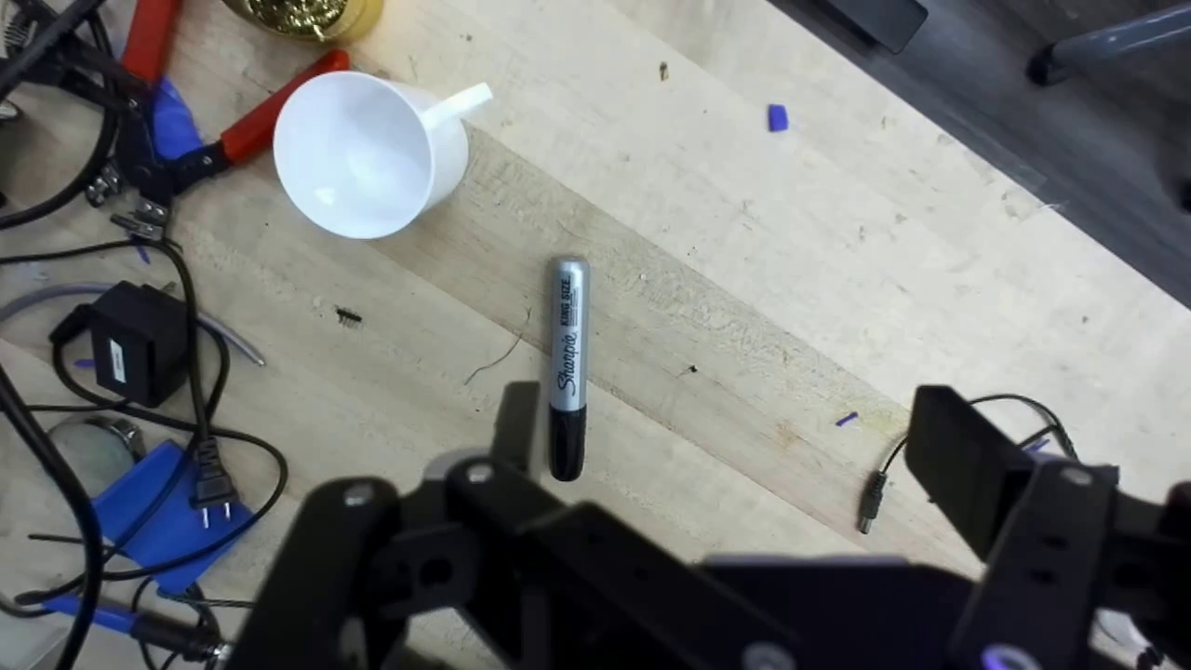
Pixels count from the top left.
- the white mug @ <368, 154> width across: 9.5 cm
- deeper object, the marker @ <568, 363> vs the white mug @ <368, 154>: The marker
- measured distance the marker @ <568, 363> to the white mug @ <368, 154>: 15.6 cm
